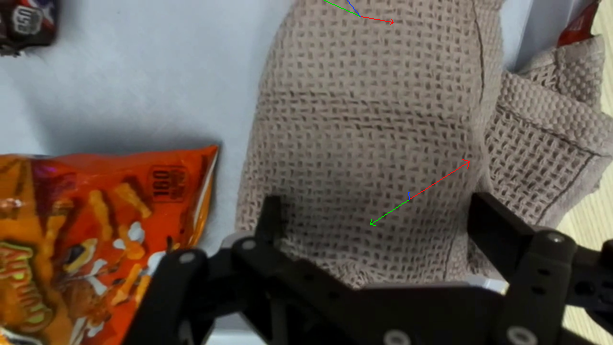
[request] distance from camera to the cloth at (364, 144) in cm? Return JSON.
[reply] {"estimate_cm": 13.7}
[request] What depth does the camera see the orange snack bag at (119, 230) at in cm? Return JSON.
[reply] {"estimate_cm": 14.7}
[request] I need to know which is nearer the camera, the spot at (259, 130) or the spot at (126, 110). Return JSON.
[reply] {"estimate": "spot at (259, 130)"}
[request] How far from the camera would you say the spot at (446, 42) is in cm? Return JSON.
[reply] {"estimate_cm": 13.3}
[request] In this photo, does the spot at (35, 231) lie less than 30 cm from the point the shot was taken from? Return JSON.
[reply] {"estimate": true}
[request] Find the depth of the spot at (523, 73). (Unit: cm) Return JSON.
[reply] {"estimate_cm": 16.8}
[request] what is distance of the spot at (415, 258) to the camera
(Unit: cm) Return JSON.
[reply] {"estimate_cm": 14.5}
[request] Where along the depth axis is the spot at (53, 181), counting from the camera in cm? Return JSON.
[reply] {"estimate_cm": 13.6}
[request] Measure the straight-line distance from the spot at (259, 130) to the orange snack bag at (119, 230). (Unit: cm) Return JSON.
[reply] {"estimate_cm": 7.2}
